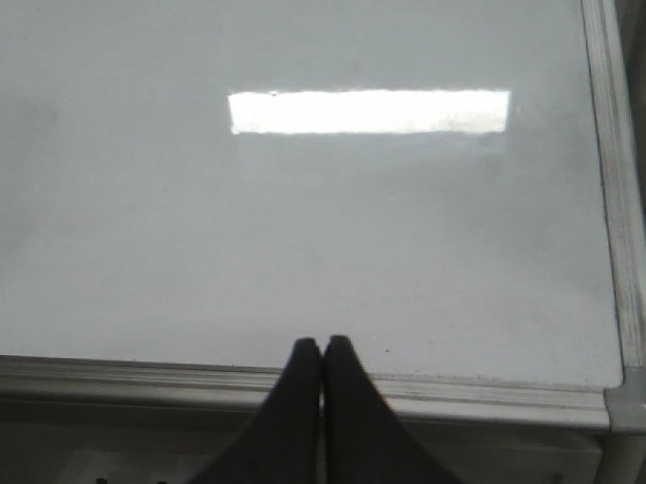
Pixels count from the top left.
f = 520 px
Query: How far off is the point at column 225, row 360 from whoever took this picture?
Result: Roughly 265 millimeters.
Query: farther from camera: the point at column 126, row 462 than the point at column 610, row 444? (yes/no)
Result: Yes.
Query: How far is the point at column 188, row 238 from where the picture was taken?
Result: Roughly 282 millimeters.
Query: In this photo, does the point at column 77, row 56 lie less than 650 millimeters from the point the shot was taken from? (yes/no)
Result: Yes.
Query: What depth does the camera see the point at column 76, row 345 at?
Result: Roughly 268 millimeters.
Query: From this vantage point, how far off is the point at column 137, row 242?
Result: Roughly 282 millimeters.
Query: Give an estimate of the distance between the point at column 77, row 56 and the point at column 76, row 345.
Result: Roughly 169 millimeters.
